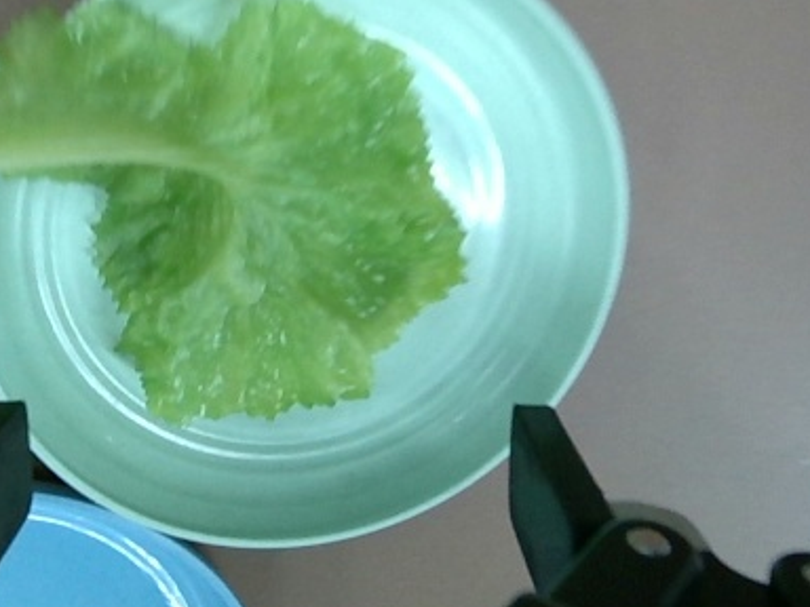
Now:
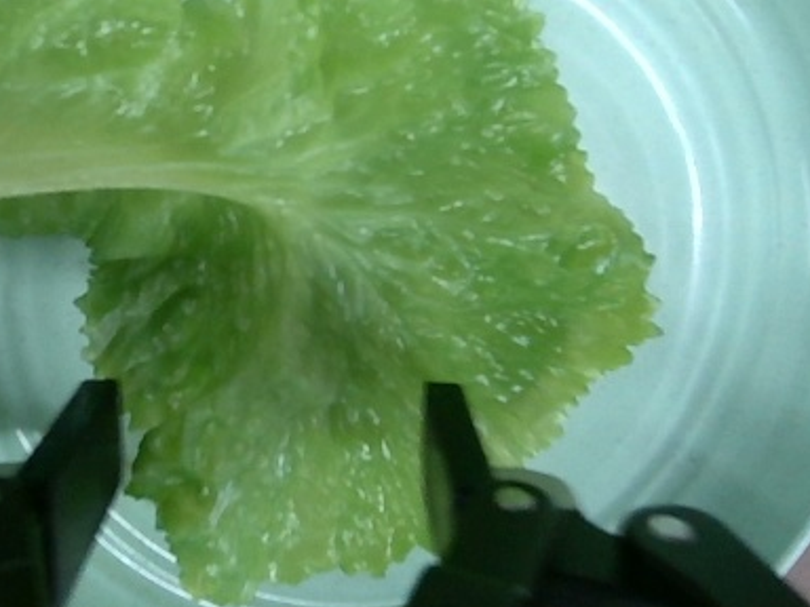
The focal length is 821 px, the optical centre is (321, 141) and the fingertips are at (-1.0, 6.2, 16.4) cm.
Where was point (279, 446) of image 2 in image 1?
[216, 328]
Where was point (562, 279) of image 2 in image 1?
[405, 241]
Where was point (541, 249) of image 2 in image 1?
[393, 221]
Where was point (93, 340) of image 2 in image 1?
[100, 252]
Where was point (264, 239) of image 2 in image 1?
[220, 198]
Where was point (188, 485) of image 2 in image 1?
[158, 346]
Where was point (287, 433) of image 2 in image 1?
[222, 320]
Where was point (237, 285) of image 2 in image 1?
[199, 225]
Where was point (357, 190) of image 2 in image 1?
[281, 174]
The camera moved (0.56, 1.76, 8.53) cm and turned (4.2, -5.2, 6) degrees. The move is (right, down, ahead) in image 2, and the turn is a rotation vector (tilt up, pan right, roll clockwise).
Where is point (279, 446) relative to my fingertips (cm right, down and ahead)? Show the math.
In image 1: (216, 328)
Lens distortion: small
With the camera's turn undone = (216, 328) rotated by (-4.2, 5.2, -6) degrees = (313, 397)
Disparity in y = 397 − 446 = -49 px
Pixels from centre = 397 − 141 = 256 px
Depth = (focal length × move down − pixels from centre × move ahead) / disparity = (821 × 1.76 − 256 × 8.53) / (-49) = (1444.96 − 2183.68) / (-49) = -738.72 / (-49) = 15.1 cm
Right of the camera = (x − centre x) × depth / focal length = (279 − 321) × 15.1 / 821 = -0.8 cm
Down from the camera = (y − centre y) × depth / focal length = (446 − 141) × 15.1 / 821 = 5.6 cm
From the fingertips = (right, down, depth) − fingertips = (-0.8, 5.6, 15.1) − (-1.0, 6.2, 16.4) = (0.2, -0.6, -1.3) cm
Between the fingers? yes
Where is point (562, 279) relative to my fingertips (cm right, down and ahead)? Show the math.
In image 1: (405, 241)
Lens distortion: small
With the camera's turn undone = (405, 241) rotated by (-4.2, 5.2, -6) degrees = (496, 291)
Disparity in x = 496 − 562 = -66 px
Pixels from centre = 496 − 321 = 175 px
Depth = (focal length × move right − pixels from centre × move ahead) / disparity = (821 × 0.56 − 175 × 8.53) / (-66) = (459.76 − 1492.75) / (-66) = -1032.99 / (-66) = 15.7 cm
Right of the camera = (x − centre x) × depth / focal length = (562 − 321) × 15.7 / 821 = 4.6 cm
Down from the camera = (y − centre y) × depth / focal length = (279 − 141) × 15.7 / 821 = 2.6 cm
From the fingertips = (right, down, depth) − fingertips = (4.6, 2.6, 15.7) − (-1.0, 6.2, 16.4) = (5.6, -3.6, -0.7) cm
Between the fingers? no
